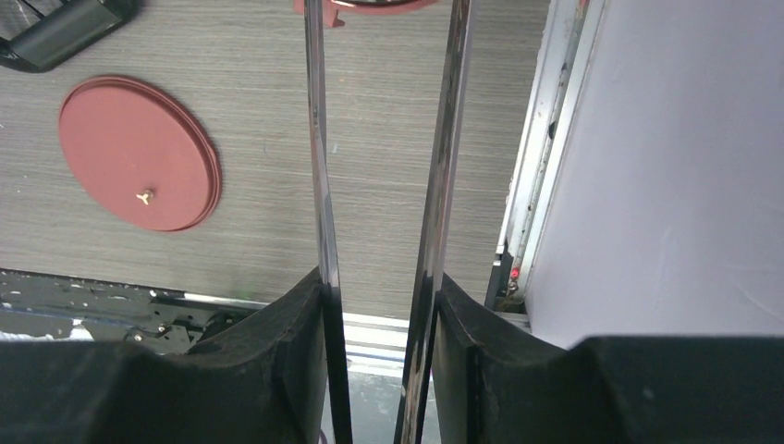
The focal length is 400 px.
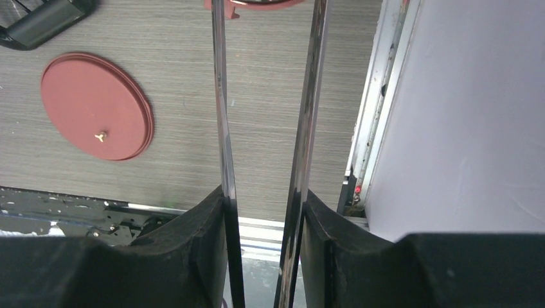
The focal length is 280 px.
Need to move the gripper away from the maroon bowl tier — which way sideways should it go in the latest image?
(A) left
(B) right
(B) right
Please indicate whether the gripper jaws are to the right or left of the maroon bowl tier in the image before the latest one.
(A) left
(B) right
(B) right
